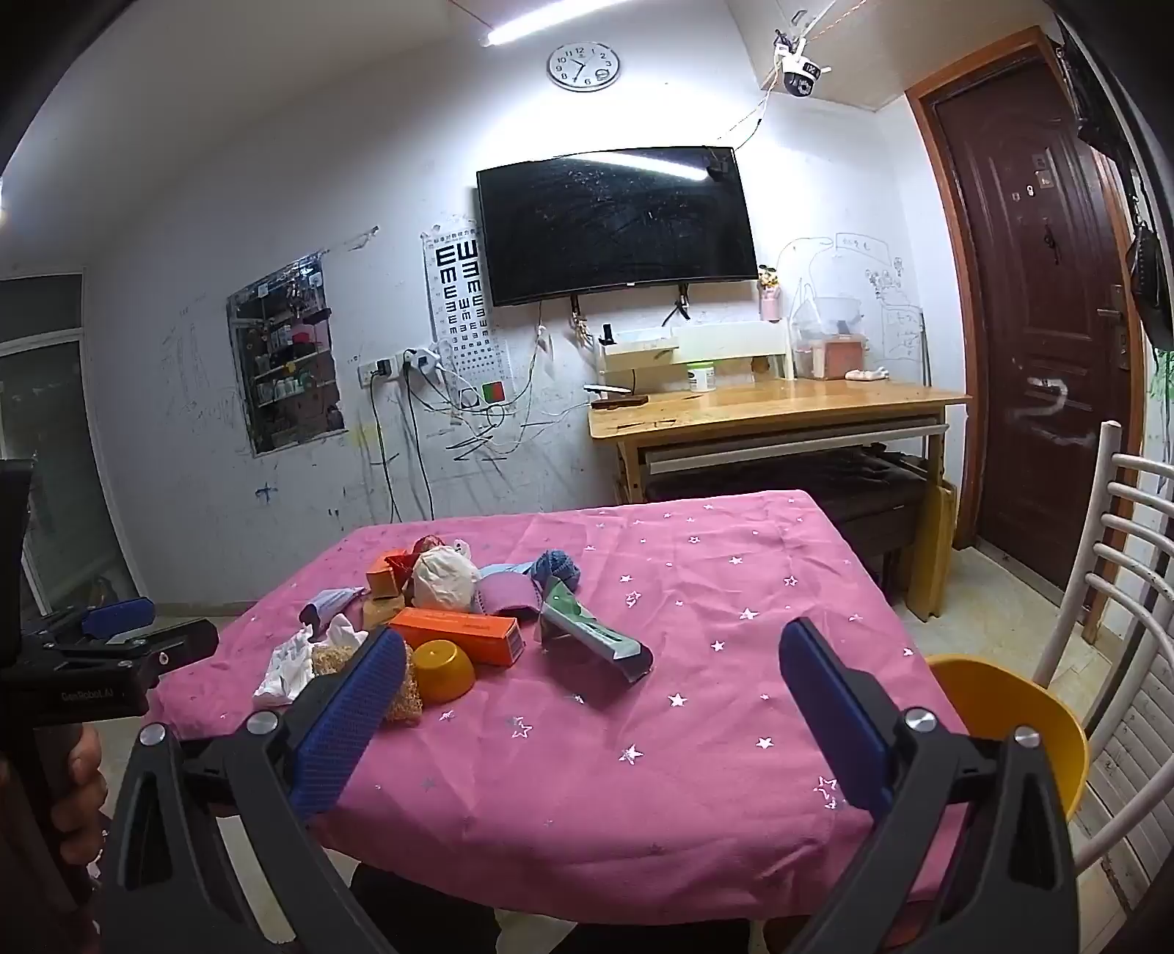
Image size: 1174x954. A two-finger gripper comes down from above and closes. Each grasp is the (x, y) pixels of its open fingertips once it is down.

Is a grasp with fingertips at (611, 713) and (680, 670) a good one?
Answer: No

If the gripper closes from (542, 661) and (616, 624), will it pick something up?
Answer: Yes

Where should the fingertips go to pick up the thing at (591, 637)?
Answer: [[566, 691], [605, 605]]

